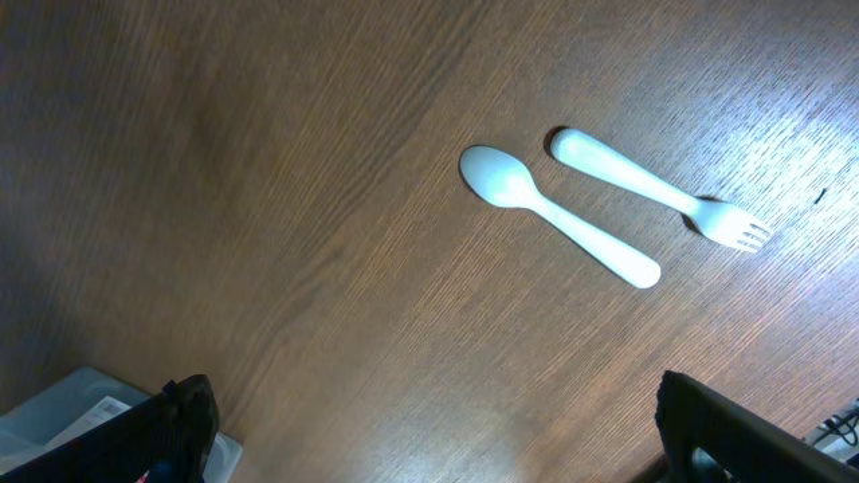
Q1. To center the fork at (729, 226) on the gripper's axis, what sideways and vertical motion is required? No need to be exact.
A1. Right 19 centimeters; down 4 centimeters

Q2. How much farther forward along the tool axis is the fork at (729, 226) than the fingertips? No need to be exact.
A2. 19 centimeters

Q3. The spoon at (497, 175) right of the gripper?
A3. Yes

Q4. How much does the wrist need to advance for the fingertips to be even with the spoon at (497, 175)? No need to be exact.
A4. 20 centimeters

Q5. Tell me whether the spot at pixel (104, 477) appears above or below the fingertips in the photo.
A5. Below

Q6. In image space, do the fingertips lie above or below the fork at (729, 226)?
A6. Below

